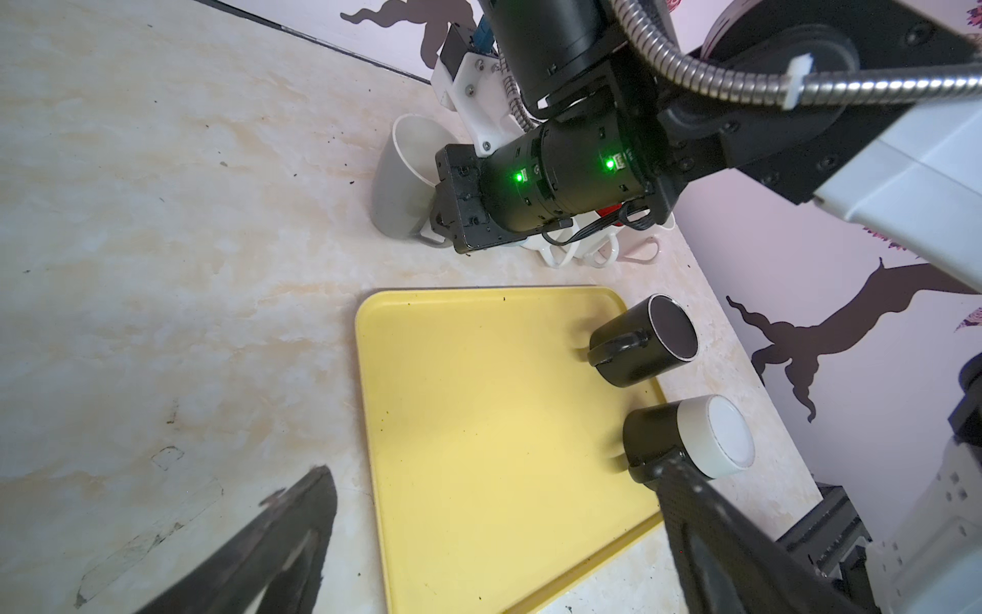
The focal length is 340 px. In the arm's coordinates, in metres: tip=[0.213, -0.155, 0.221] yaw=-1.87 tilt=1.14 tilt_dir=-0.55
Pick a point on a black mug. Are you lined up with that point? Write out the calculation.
Black mug: at (646, 342)
Going straight down, the gripper lands at: (361, 527)
Gap right in the image ≈ 0.252 m
Gap up in the image ≈ 0.160 m
Image right, in the arm's axes = (cos(yaw), sin(yaw)) = (cos(-1.87), sin(-1.87)) = (-0.295, -0.956)
Image up, in the arm's axes = (-sin(yaw), cos(yaw)) = (0.956, -0.295)
Move = gap right · image right + gap up · image up = 0.252 · (-0.295, -0.956) + 0.160 · (0.956, -0.295) = (0.079, -0.288) m
Target = tip + move = (0.213, -0.155) + (0.079, -0.288) = (0.292, -0.443) m
Distance to move = √(0.079² + (-0.288)²) = 0.299 m
Lined up (within 0.02 m)? 0.299 ≥ 0.02, so no
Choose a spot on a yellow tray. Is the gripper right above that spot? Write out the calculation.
Yellow tray: at (509, 502)
Going straight down, the gripper lands at: (361, 527)
Gap right in the image ≈ 0.124 m
Gap up in the image ≈ 0.019 m
Image right, in the arm's axes = (cos(yaw), sin(yaw)) = (cos(-1.87), sin(-1.87)) = (-0.295, -0.956)
Image up, in the arm's axes = (-sin(yaw), cos(yaw)) = (0.956, -0.295)
Move = gap right · image right + gap up · image up = 0.124 · (-0.295, -0.956) + 0.019 · (0.956, -0.295) = (-0.018, -0.124) m
Target = tip + move = (0.213, -0.155) + (-0.018, -0.124) = (0.195, -0.279) m
Distance to move = √((-0.018)² + (-0.124)²) = 0.125 m
Lined up (within 0.02 m)? 0.125 ≥ 0.02, so no
